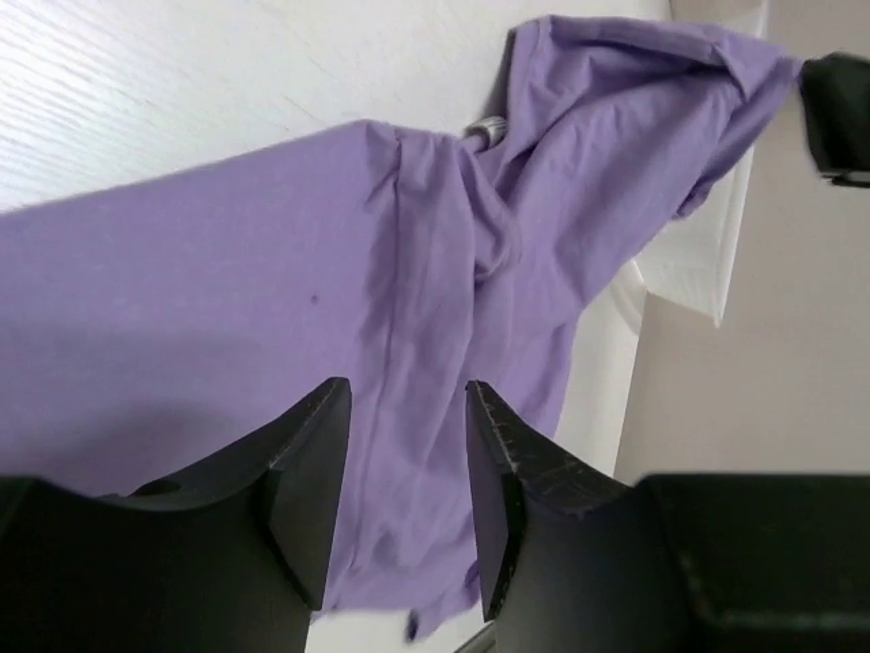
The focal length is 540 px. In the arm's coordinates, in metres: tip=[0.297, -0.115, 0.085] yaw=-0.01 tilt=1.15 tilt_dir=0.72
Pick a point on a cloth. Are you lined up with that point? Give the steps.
Cloth: at (272, 299)
Spot straight below the gripper: (234, 355)
Gap right in the picture ≈ 0.019 m
Gap up in the picture ≈ 0.017 m
Picture right, in the arm's axes = (cos(yaw), sin(yaw)) = (cos(-0.01), sin(-0.01)) = (1.000, -0.010)
Picture up, in the arm's axes = (-sin(yaw), cos(yaw)) = (0.010, 1.000)
Move = gap right · picture right + gap up · picture up = 0.019 · (1.000, -0.010) + 0.017 · (0.010, 1.000) = (0.019, 0.017) m
New position = tip + move = (0.297, -0.115) + (0.019, 0.017) = (0.316, -0.098) m
Distance to move = √(0.019² + 0.017²) = 0.025 m
Lined up (within 0.02 m)? 0.025 ≥ 0.02, so no
